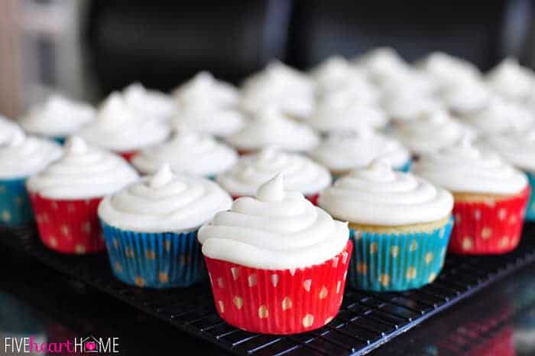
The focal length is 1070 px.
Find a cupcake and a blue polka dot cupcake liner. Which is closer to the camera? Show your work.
Cupcake: at (277, 262), depth ≈ 50.9 cm
Blue polka dot cupcake liner: at (154, 257), depth ≈ 57.5 cm
Comparison: 50.9 < 57.5
Closer: cupcake
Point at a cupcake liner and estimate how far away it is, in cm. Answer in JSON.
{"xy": [279, 295], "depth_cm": 52.2}
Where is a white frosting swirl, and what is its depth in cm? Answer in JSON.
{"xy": [273, 231], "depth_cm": 51.9}
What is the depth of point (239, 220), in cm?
52.9
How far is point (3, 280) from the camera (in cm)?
62.0
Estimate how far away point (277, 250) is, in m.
0.513
